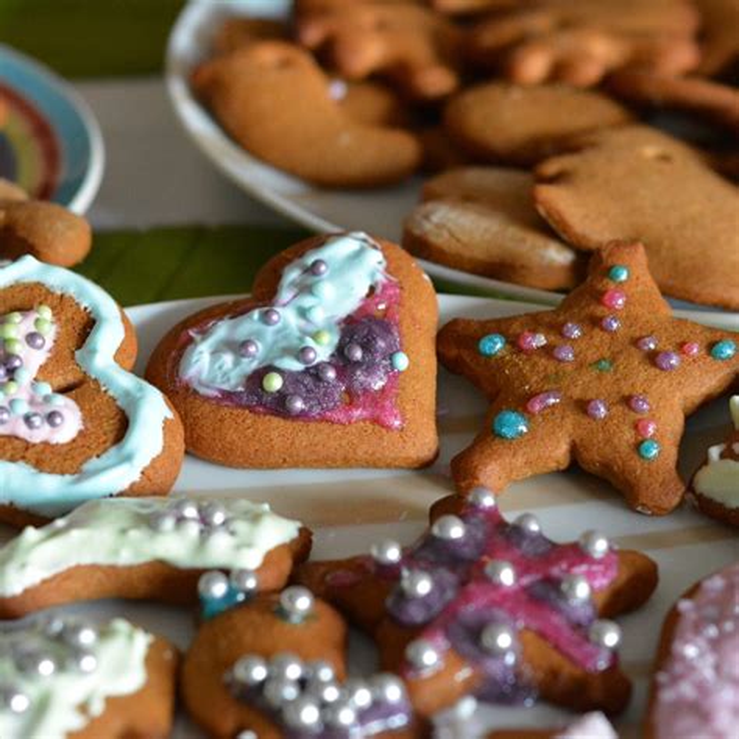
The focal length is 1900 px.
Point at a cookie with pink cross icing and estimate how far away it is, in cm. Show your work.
Position in the image: (491, 610)
Edge pixels: (298, 579), (616, 625)
Span in pixels = √((616 - 298)² + (625 - 579)²) = 321 px
Physical span ≈ 5.8 cm
Depth = focal length × physical span / span in pixels = 1900 × 5.8 / 321 = 34.3 cm
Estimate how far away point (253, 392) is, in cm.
38.9
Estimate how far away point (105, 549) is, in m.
0.354
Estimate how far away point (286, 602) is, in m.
0.343
